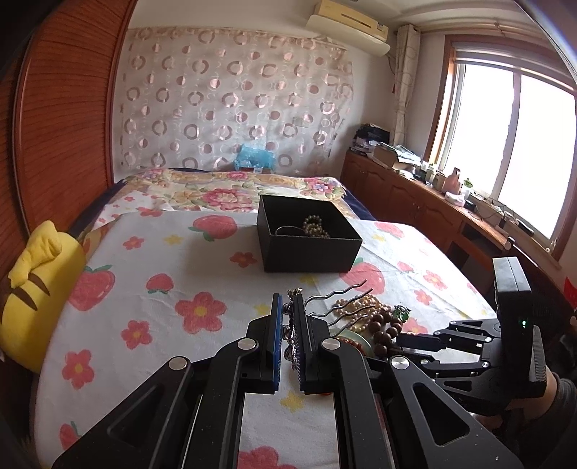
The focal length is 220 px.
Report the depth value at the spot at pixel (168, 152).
176.4 centimetres

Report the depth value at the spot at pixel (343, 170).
234.3 centimetres

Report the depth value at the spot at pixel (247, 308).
23.4 centimetres

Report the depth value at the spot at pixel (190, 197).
106.3 centimetres

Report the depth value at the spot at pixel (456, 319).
26.3 centimetres

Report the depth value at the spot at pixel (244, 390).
6.5 centimetres

